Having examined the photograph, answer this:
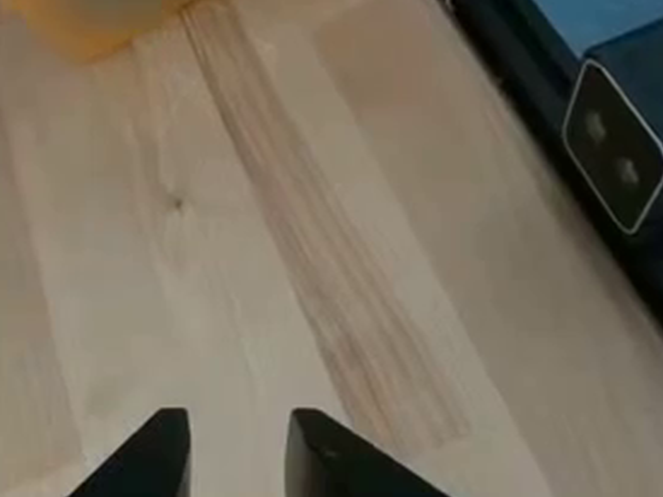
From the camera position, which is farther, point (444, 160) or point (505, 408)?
point (444, 160)

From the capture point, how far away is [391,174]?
0.304 m

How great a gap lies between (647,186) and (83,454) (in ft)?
0.655

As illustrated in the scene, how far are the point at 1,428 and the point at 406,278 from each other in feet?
0.532

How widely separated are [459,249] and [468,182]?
0.027m

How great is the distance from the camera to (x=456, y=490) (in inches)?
9.70

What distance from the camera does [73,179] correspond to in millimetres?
330

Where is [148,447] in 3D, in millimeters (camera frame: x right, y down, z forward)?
(-20, 22, 84)

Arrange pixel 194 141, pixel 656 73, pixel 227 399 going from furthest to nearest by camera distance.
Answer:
pixel 194 141 > pixel 227 399 > pixel 656 73

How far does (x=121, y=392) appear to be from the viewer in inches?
11.01

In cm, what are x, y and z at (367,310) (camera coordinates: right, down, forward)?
(1.1, 2.2, 27.9)

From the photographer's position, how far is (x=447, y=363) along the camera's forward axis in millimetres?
266

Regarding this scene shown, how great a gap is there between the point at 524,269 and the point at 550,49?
0.286 feet

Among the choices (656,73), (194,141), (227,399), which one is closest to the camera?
(656,73)

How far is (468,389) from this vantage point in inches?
10.27

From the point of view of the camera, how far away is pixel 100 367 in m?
0.286

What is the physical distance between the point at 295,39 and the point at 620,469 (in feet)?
0.679

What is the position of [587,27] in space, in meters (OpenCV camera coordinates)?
(0.091, -0.080, 0.320)

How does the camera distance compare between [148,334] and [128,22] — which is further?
[128,22]

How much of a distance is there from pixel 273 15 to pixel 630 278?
182mm

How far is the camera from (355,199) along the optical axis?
0.988 feet

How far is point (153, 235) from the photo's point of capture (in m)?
0.309

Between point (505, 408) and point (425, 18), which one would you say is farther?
point (425, 18)
